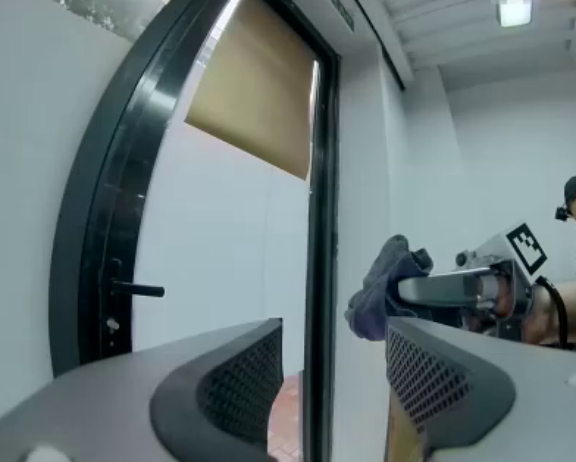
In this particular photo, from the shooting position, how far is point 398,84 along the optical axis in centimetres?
139.2

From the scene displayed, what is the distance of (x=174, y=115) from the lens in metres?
0.585

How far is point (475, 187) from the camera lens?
1221 mm

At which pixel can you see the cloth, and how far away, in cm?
(375, 287), 19.2 cm

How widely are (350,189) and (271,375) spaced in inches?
41.83

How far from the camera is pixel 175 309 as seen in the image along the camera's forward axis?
1.890 ft

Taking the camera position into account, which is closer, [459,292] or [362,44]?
[459,292]

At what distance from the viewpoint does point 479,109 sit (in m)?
1.228

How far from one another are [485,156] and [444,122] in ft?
1.353

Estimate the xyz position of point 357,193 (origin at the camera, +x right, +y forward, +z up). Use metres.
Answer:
(0.343, 1.048, 0.186)

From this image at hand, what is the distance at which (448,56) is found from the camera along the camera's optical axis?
1.201m

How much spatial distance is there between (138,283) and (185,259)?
0.456 ft

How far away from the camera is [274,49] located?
87.7 centimetres

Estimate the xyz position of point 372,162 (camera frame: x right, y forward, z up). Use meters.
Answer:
(0.420, 1.030, 0.347)

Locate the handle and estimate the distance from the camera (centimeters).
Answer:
(134, 289), 46.5 centimeters

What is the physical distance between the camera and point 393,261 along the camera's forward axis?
200mm

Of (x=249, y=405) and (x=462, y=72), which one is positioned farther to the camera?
(x=462, y=72)

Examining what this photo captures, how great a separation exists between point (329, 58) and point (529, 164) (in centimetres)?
164.2

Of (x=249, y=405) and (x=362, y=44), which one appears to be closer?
(x=249, y=405)
